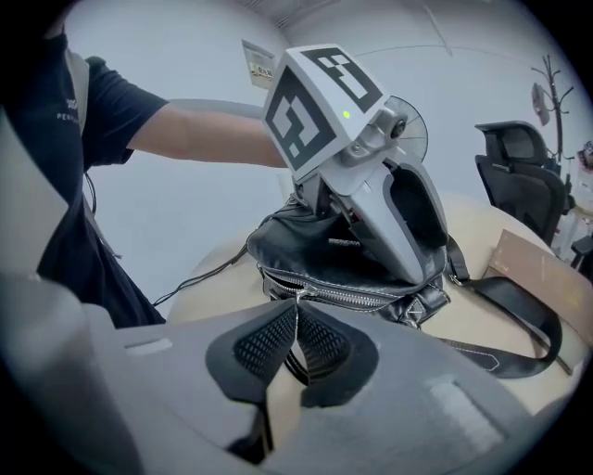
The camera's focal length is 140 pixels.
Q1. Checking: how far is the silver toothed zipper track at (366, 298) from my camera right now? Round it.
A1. Around 10 cm.

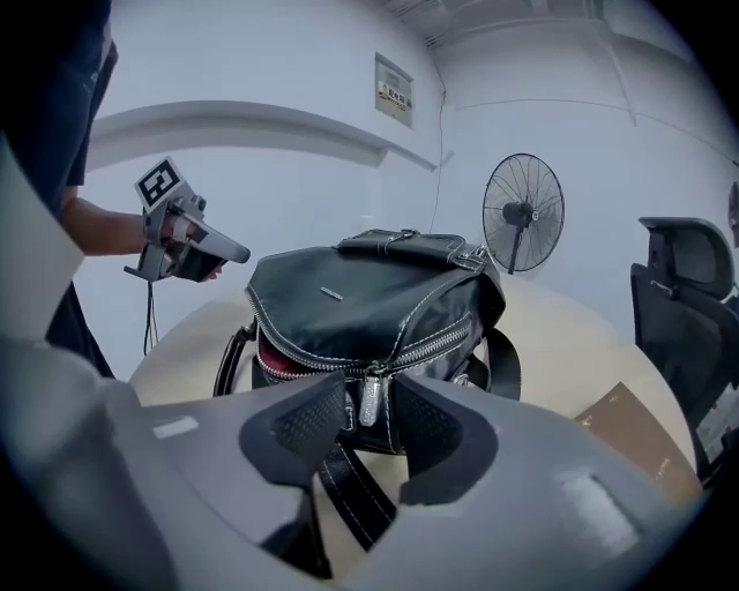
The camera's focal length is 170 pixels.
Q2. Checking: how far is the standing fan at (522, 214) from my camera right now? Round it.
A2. Around 89 cm.

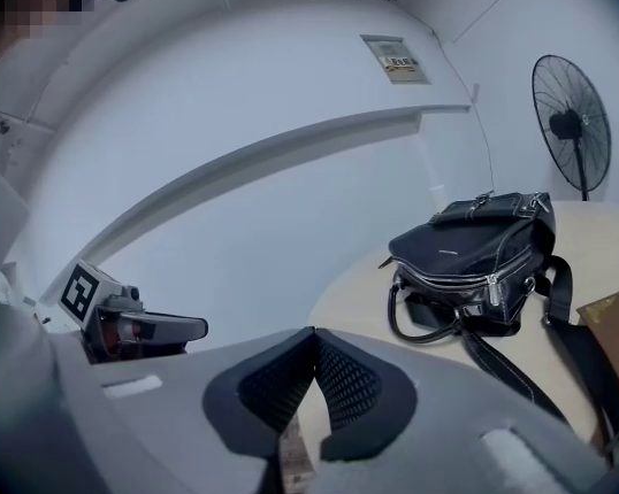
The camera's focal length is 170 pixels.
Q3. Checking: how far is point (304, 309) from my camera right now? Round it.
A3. Around 112 cm.

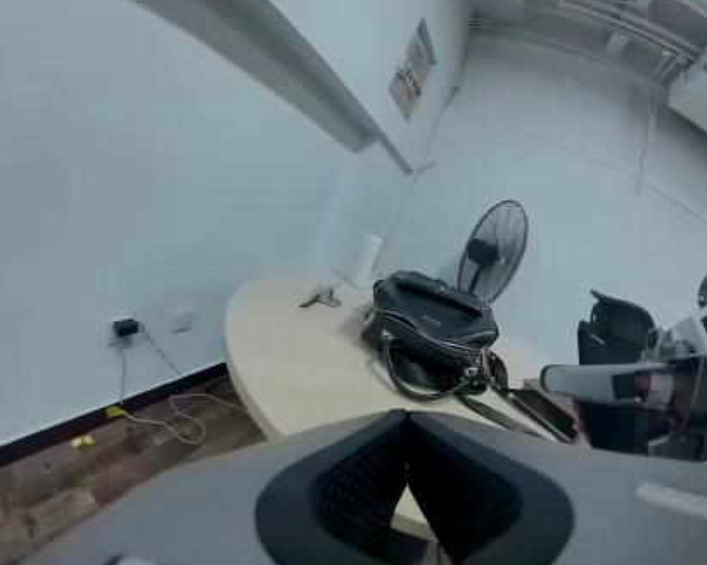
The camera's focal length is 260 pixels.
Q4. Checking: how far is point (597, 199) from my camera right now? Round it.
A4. Around 139 cm.

